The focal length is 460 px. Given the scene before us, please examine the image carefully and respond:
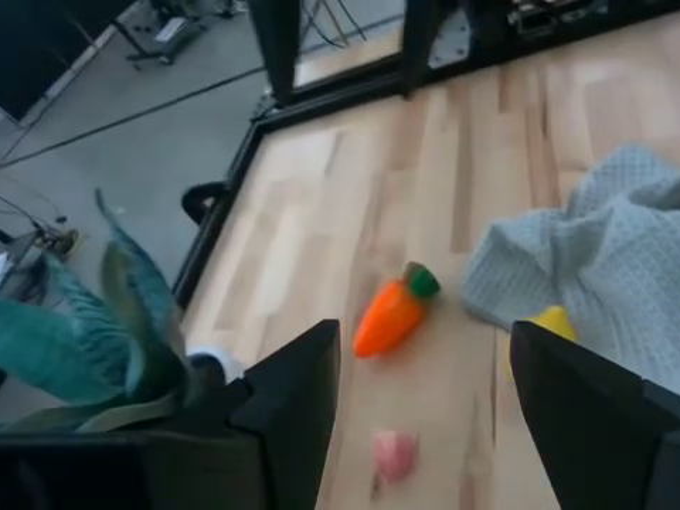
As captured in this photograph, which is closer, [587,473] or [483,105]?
[587,473]

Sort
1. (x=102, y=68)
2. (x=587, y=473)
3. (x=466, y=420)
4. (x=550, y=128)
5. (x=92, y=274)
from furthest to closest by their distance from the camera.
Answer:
(x=102, y=68) > (x=92, y=274) > (x=550, y=128) > (x=466, y=420) > (x=587, y=473)

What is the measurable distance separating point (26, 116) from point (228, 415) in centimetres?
547.2

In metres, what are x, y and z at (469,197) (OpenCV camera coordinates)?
(0.128, -0.056, 0.443)

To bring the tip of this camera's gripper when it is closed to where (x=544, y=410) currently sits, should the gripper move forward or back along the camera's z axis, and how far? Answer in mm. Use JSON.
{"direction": "back", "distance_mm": 24}

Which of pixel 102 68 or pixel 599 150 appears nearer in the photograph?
pixel 599 150

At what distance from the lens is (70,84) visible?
4770 millimetres

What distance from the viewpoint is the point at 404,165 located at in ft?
1.71

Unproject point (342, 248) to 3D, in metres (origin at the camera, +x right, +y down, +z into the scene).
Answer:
(0.003, -0.007, 0.489)

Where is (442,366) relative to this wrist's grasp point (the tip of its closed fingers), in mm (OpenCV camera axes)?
(60, 67, 246)

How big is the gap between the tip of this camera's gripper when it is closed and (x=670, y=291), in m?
0.23

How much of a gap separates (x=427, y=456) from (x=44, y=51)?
5.32 metres

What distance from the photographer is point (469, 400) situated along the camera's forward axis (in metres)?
0.33

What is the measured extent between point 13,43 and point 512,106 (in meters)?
5.12

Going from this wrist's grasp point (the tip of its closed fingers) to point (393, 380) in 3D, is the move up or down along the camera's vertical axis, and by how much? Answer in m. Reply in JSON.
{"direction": "down", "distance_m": 0.081}

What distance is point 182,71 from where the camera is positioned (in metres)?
3.64

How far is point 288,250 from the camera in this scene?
530 millimetres

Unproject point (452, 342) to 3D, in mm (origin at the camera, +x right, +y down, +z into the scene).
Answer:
(91, 70, 362)

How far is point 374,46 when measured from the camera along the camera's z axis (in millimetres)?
725

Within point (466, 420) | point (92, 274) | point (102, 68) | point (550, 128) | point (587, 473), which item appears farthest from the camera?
point (102, 68)

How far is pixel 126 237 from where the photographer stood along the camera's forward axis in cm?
32.7

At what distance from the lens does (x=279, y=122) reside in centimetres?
70.1

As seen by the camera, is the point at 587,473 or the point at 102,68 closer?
the point at 587,473

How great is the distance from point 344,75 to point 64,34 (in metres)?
4.89

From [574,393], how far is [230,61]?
3.61 m

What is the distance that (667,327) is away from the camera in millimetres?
257

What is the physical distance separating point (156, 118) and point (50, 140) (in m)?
1.34
